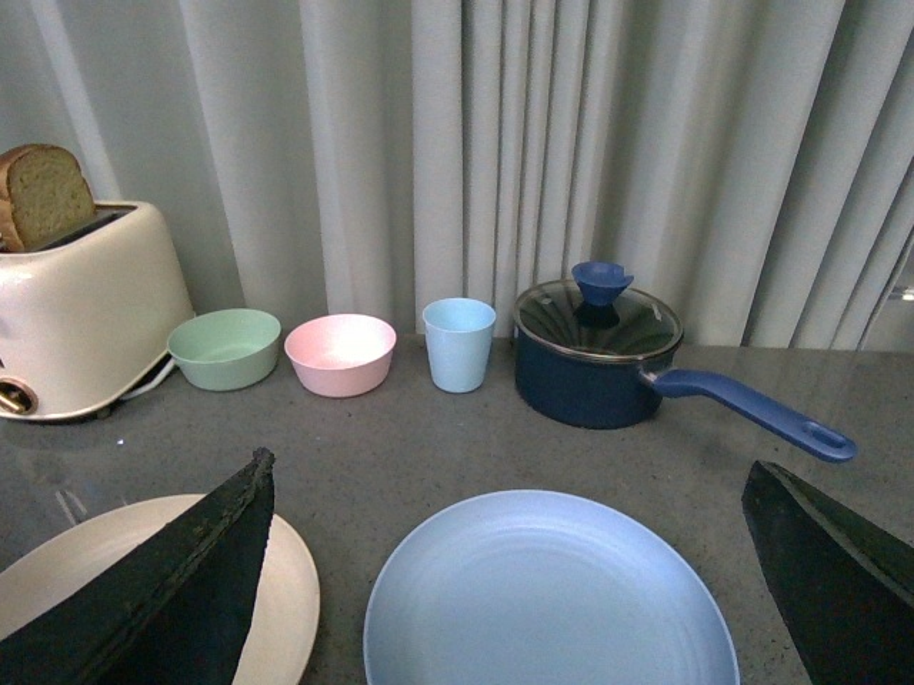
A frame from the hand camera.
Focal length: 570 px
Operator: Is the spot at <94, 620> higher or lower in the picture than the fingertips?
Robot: lower
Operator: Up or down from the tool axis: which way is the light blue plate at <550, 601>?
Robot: down
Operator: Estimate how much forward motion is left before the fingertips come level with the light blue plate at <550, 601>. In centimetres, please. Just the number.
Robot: 17.1
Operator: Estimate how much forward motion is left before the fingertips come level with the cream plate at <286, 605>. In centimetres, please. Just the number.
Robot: 15.3
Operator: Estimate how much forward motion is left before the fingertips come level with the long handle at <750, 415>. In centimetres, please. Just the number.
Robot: 28.3
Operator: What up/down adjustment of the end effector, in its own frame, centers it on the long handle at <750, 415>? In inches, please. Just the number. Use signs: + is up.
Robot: -7.8
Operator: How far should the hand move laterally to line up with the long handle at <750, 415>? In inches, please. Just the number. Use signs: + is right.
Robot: 8.7
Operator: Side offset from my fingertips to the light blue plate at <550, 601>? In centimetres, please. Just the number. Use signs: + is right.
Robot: 5.5
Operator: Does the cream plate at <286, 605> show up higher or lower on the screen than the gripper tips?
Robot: lower
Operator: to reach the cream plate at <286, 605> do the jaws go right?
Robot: no
